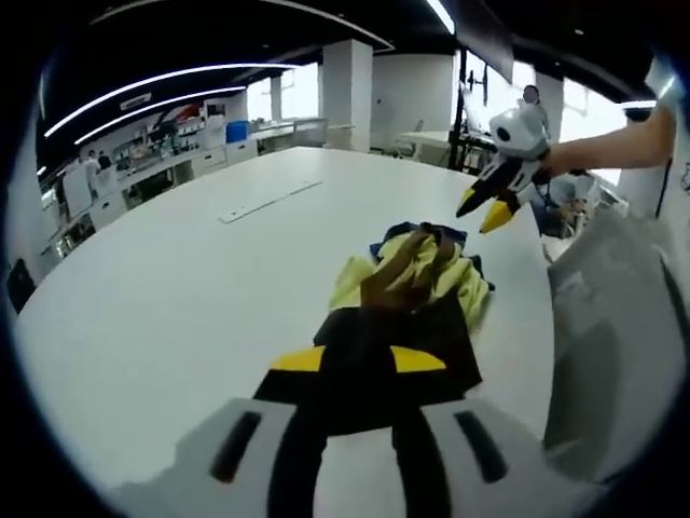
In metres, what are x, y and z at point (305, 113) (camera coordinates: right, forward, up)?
(-1.302, 5.070, 3.644)

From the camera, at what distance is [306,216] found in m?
0.43

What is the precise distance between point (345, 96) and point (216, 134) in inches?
113.95

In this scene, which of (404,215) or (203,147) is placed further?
(203,147)

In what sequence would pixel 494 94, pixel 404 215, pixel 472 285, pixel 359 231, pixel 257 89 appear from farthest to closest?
1. pixel 257 89
2. pixel 494 94
3. pixel 404 215
4. pixel 359 231
5. pixel 472 285

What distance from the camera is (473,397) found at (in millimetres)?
152

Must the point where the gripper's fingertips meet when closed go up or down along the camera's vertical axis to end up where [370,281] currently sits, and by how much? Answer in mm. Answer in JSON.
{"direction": "up", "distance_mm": 27}

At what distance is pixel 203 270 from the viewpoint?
29.1 cm

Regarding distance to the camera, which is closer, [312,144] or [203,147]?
[203,147]

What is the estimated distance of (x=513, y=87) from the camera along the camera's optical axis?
2.72m

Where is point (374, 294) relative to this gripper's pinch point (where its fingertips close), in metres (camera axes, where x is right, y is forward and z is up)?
(0.018, 0.053, 0.018)

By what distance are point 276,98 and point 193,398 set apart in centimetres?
723.3

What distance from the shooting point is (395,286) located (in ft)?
0.61

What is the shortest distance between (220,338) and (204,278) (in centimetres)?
11.8

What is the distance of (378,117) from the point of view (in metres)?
4.76

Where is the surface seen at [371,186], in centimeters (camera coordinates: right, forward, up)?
(4.3, 58.6, 17.7)

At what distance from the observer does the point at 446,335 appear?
16.7cm

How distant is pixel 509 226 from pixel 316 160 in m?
0.74

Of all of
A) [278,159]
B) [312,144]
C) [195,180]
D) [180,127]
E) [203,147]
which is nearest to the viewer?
[195,180]

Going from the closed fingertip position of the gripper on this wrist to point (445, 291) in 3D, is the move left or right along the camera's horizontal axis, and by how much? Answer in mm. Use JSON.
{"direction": "right", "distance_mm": 87}

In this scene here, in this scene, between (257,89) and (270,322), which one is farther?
(257,89)

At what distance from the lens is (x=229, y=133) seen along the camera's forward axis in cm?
207.9

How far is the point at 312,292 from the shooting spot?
264 mm

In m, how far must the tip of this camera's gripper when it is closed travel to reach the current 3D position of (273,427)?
0.08

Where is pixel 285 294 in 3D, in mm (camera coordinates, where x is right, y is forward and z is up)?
(-84, 262, -49)

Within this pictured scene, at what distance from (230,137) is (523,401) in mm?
2953

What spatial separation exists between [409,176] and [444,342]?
0.61 meters
